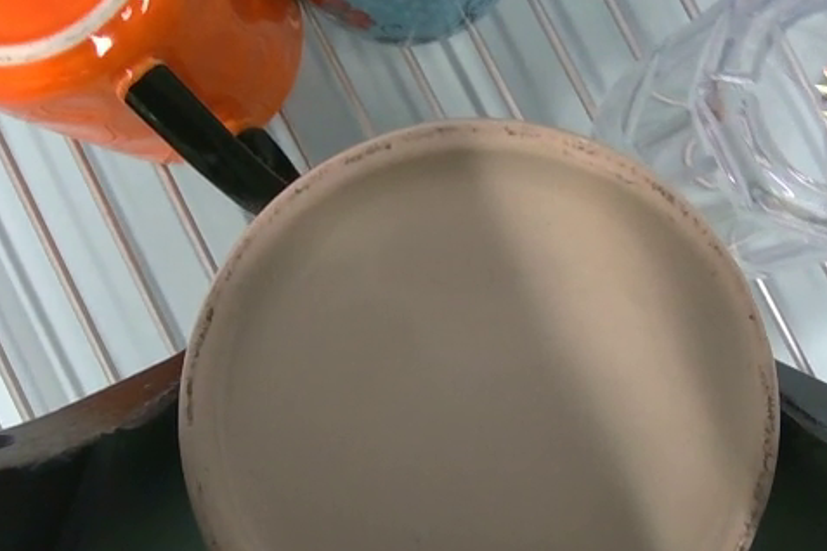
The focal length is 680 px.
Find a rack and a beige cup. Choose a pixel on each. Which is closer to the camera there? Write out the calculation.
Rack: pixel (71, 255), depth ≈ 27.3 cm
Beige cup: pixel (481, 413), depth ≈ 9.0 cm
Compare the depths: 9.0 < 27.3
Answer: beige cup
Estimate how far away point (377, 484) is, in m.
0.042
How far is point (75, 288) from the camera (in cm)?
27.2
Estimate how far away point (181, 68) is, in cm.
16.4
